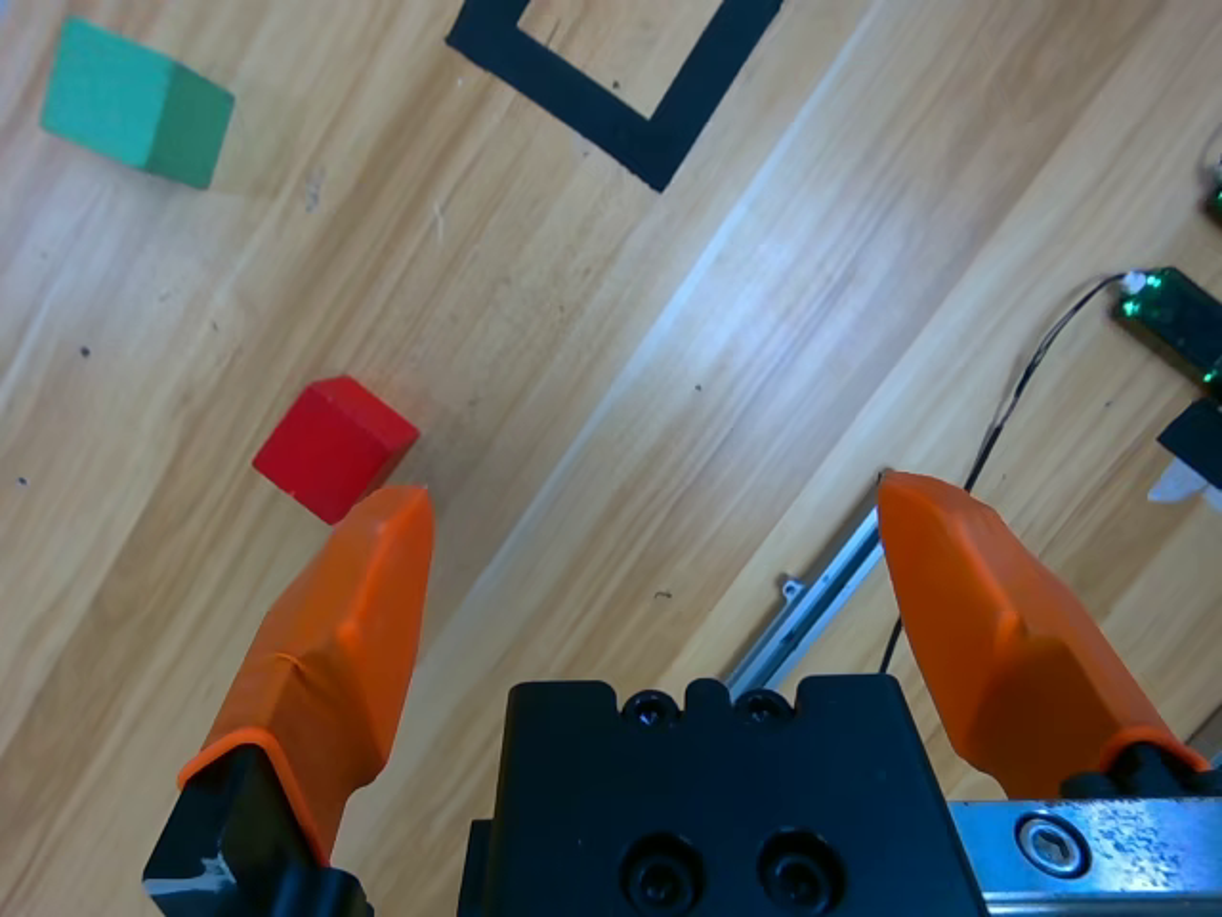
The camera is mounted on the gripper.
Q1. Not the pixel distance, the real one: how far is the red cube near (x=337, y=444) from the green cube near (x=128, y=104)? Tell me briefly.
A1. ~13.8 cm

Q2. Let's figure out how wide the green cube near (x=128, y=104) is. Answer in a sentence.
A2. I'd put it at 3.9 cm.

